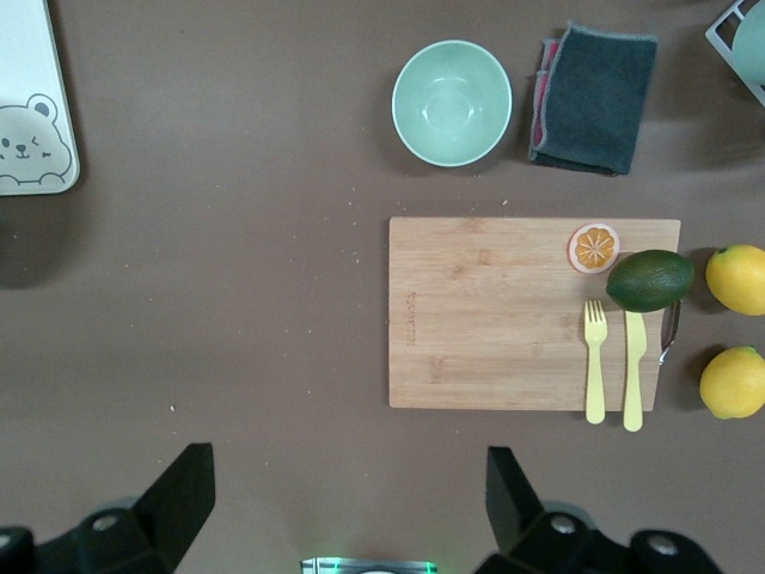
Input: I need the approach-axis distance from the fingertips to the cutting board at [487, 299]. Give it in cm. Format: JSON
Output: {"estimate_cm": 38}
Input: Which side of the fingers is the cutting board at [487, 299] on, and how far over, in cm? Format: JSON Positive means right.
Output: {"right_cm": 13}
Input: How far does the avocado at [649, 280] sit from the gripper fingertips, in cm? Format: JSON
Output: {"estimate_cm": 43}
